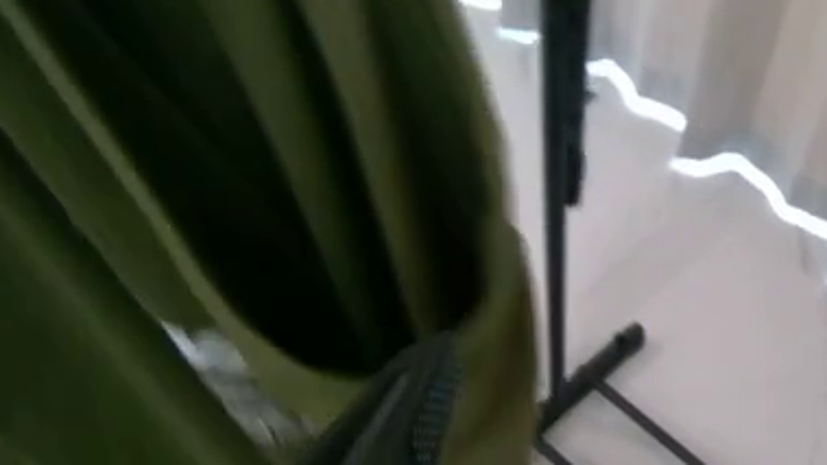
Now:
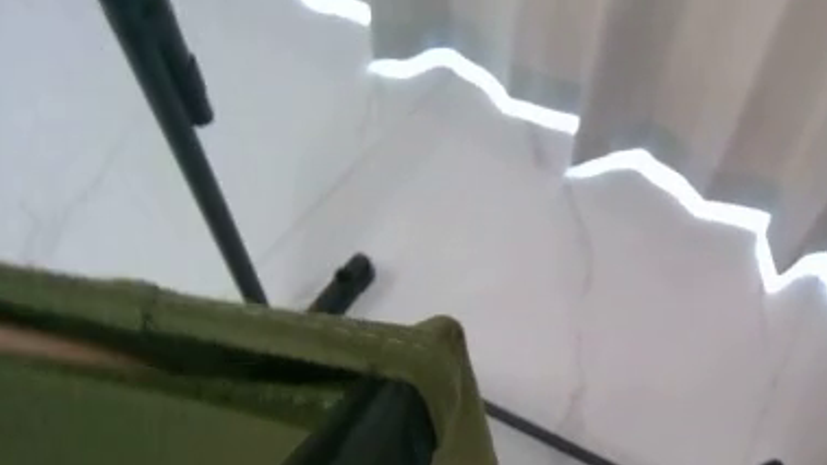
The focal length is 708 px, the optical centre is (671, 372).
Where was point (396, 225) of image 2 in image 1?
[668, 304]
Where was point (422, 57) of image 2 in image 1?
[715, 160]
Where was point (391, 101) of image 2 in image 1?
[685, 195]
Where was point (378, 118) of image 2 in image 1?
[671, 208]
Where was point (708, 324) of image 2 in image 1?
out of view
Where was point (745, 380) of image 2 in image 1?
out of view
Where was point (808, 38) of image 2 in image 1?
out of view
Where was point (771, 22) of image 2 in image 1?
out of view
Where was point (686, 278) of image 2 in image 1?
out of view
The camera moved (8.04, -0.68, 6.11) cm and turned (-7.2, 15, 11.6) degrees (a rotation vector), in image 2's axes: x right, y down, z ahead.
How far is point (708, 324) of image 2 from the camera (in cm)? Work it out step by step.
Same point in image 1: out of view, so can't triangulate
Estimated depth ≈ 124.0 cm
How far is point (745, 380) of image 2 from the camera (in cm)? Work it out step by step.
Same point in image 1: out of view, so can't triangulate
Estimated depth ≈ 120.8 cm
